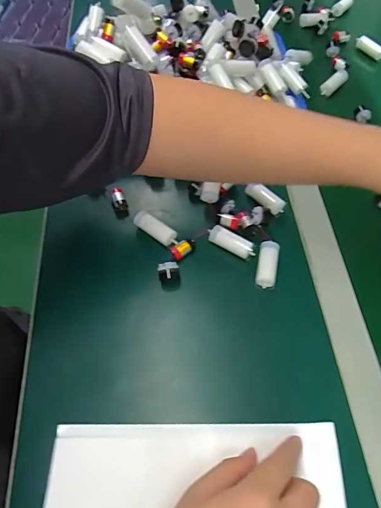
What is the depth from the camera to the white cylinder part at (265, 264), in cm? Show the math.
Opposite edges: (270, 240), (264, 289)
Physical size across the line of sight ≈ 5.4 cm
Apparent size = √((270 - 264)² + (289 - 240)²) = 49 px
Focal length ≈ 370 px
Depth = focal length × physical size / apparent size = 370 × 5.4 / 49 = 40.8 cm
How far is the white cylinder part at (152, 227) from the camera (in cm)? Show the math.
Opposite edges: (135, 215), (176, 243)
Physical size across the line of sight ≈ 5.7 cm
Apparent size = √((176 - 135)² + (243 - 215)²) = 50 px
Depth = focal length × physical size / apparent size = 370 × 5.7 / 50 = 42.2 cm
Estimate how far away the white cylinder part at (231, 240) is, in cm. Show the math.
Opposite edges: (209, 231), (254, 256)
Physical size across the line of sight ≈ 5.8 cm
Apparent size = √((254 - 209)² + (256 - 231)²) = 51 px
Depth = focal length × physical size / apparent size = 370 × 5.8 / 51 = 42.1 cm
